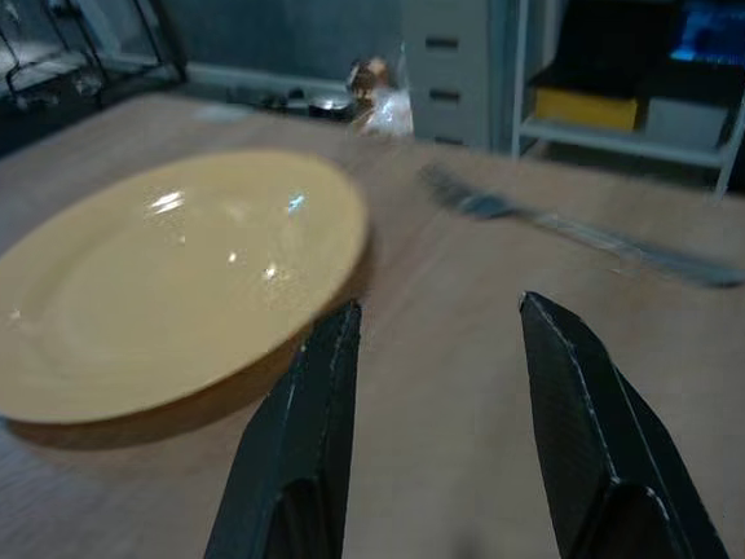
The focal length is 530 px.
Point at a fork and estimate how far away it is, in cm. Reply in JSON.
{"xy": [586, 234], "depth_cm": 24.8}
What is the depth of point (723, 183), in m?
1.204
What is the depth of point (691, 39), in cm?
132.6
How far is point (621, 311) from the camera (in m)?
0.207
